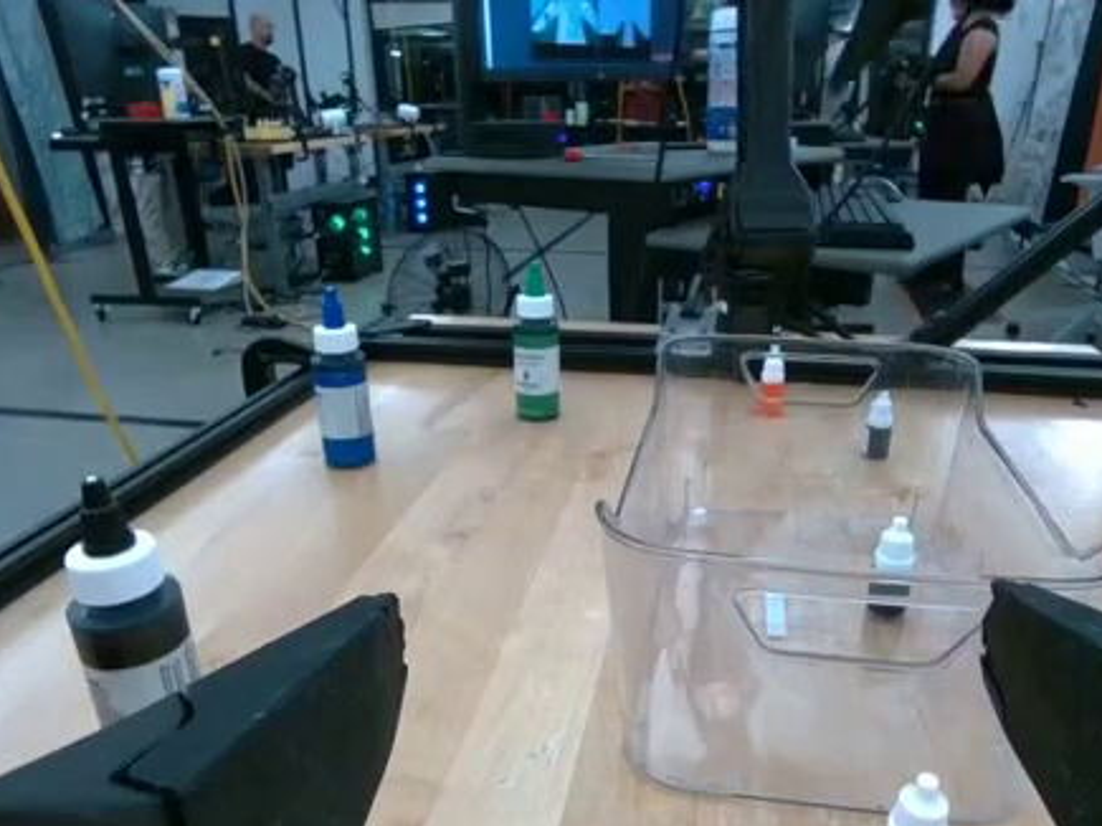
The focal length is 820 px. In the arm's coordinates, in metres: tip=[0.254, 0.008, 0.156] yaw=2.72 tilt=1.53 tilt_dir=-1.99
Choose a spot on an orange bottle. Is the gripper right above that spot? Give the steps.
Orange bottle: pixel (918, 822)
Spot straight below the gripper: below the image
Error right in the image ≈ 0.080 m
Error up in the image ≈ 0.084 m
Image right, in the arm's axes = (cos(yaw), sin(yaw)) = (cos(2.72), sin(2.72)) = (-0.912, 0.409)
Image up, in the arm's axes = (-sin(yaw), cos(yaw)) = (-0.409, -0.912)
Move = error right · image right + error up · image up = 0.080 · (-0.912, 0.409) + 0.084 · (-0.409, -0.912) = (-0.107, -0.044) m
Goal = tip + move = (0.254, 0.008) + (-0.107, -0.044) = (0.147, -0.036) m
Length of the move = √((-0.107)² + (-0.044)²) = 0.116 m
Lined up (within 0.02 m)? 0.116 ≥ 0.02, so no
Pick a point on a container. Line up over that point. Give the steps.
Container: pixel (799, 698)
Spot straight below the gripper: below the image
Error right in the image ≈ 0.056 m
Error up in the image ≈ 0.135 m
Image right, in the arm's axes = (cos(yaw), sin(yaw)) = (cos(2.72), sin(2.72)) = (-0.912, 0.409)
Image up, in the arm's axes = (-sin(yaw), cos(yaw)) = (-0.409, -0.912)
Move = error right · image right + error up · image up = 0.056 · (-0.912, 0.409) + 0.135 · (-0.409, -0.912) = (-0.106, -0.100) m
Goal = tip + move = (0.254, 0.008) + (-0.106, -0.100) = (0.148, -0.092) m
Length of the move = √((-0.106)² + (-0.100)²) = 0.146 m
Lined up before moving (within 0.02 m)? 0.146 ≥ 0.02, so no
